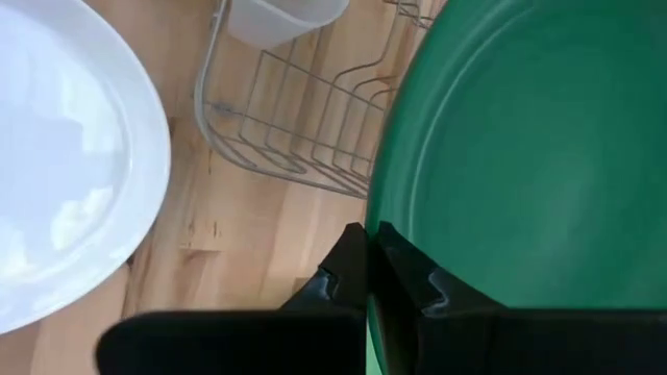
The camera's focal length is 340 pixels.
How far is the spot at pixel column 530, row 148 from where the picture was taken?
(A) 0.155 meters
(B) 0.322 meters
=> (A)
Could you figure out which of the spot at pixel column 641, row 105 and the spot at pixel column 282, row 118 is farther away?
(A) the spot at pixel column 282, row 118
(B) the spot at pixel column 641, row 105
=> (A)
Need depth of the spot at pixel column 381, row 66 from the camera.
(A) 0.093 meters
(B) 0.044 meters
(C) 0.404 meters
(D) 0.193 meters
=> (C)
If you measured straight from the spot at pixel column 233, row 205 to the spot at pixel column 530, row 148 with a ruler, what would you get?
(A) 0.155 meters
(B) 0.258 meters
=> (B)
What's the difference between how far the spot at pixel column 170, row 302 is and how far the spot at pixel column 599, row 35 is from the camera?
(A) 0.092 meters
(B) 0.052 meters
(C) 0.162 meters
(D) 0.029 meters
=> (C)
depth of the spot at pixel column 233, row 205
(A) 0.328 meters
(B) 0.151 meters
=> (A)
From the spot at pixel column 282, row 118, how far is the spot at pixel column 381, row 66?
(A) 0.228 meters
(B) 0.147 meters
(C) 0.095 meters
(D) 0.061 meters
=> (B)
